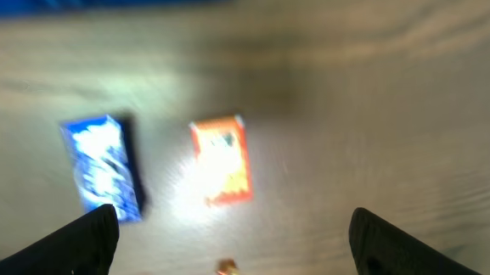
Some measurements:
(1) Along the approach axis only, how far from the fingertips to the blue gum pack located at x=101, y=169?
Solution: Roughly 72 mm.
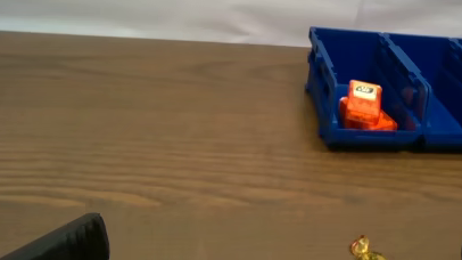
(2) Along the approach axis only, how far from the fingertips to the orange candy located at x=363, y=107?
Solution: Roughly 285 mm.
